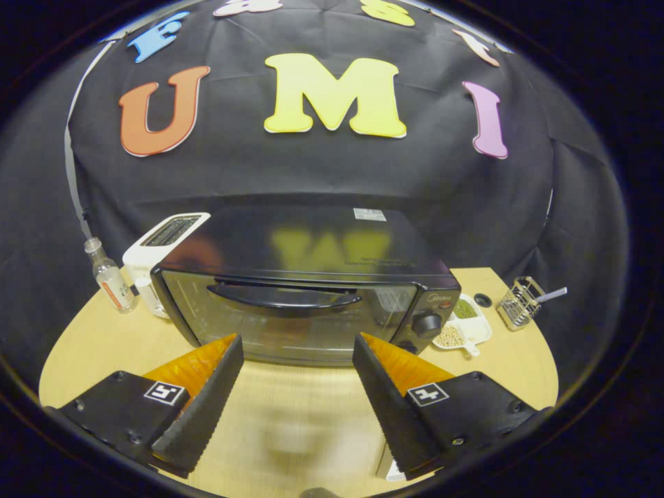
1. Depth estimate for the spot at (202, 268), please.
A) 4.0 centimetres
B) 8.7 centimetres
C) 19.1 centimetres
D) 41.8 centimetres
C) 19.1 centimetres
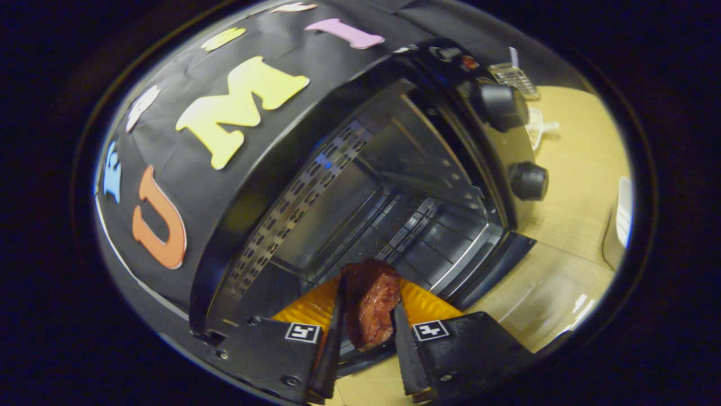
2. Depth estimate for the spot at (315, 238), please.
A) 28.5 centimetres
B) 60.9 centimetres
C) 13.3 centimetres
A) 28.5 centimetres
